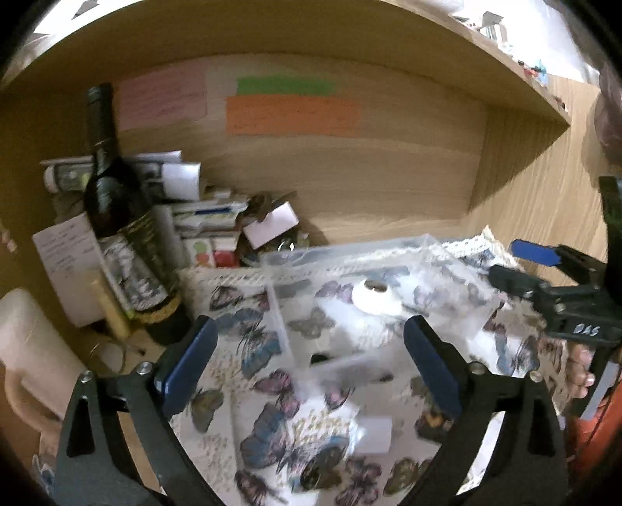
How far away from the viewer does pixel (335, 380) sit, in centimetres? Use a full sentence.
The estimated depth of pixel (335, 380) from the camera is 19 cm.
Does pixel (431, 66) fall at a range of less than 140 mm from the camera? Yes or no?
no
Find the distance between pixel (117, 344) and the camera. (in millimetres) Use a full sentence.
Relative to the camera, pixel (117, 344) sits at a depth of 226 mm.
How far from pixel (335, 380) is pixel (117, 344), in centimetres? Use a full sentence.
The distance from pixel (117, 344) to pixel (335, 380) is 29 cm.
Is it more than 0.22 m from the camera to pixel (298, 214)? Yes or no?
yes
